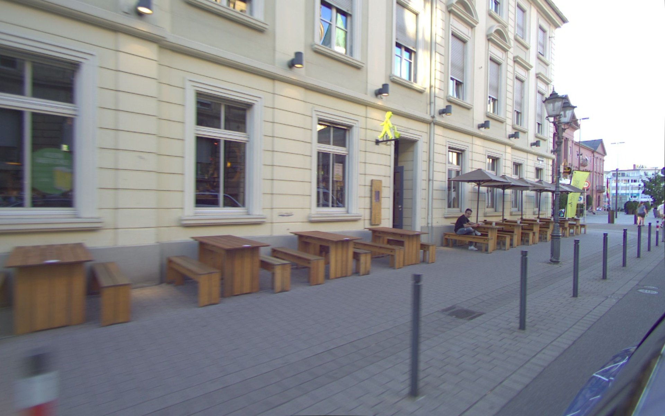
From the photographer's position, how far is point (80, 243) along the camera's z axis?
199 inches

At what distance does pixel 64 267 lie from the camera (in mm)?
3883

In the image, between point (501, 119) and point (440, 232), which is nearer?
point (440, 232)

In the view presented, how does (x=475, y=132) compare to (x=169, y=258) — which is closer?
(x=169, y=258)

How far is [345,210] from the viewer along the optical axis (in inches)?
357

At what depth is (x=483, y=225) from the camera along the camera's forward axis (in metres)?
11.0

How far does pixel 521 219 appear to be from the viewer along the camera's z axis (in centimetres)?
1376

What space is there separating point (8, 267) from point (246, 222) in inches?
154

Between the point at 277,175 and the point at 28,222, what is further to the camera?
the point at 277,175

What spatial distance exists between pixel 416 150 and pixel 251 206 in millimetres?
6069

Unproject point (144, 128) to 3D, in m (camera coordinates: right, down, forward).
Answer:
(-3.02, -1.20, 5.67)

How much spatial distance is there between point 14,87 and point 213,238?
11.4 feet

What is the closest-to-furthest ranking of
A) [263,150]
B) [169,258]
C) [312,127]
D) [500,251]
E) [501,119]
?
1. [169,258]
2. [263,150]
3. [312,127]
4. [500,251]
5. [501,119]

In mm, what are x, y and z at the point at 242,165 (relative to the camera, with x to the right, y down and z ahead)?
(-1889, -812, 7615)

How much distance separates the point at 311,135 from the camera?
8107 mm

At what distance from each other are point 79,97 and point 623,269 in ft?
37.5

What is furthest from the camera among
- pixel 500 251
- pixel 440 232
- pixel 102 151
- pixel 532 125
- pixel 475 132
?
pixel 532 125

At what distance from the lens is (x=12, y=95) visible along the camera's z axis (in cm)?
475

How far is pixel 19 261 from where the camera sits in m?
3.62

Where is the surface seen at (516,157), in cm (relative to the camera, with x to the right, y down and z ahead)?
(869, -206, 1587)

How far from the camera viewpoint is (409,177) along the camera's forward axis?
11216mm

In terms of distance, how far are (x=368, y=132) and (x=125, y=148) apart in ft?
19.3

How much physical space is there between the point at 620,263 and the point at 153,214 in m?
11.0
